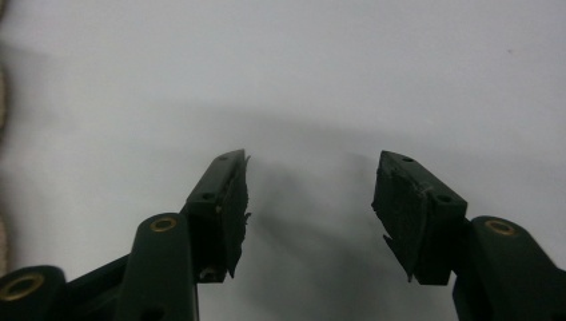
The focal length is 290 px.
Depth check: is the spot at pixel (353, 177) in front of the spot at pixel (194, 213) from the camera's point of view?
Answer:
no
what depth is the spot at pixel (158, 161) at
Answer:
129 mm
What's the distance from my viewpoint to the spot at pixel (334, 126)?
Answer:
133 mm
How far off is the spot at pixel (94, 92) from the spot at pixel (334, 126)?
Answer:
120 mm
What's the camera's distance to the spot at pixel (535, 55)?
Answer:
152 mm
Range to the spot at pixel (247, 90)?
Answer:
143 mm
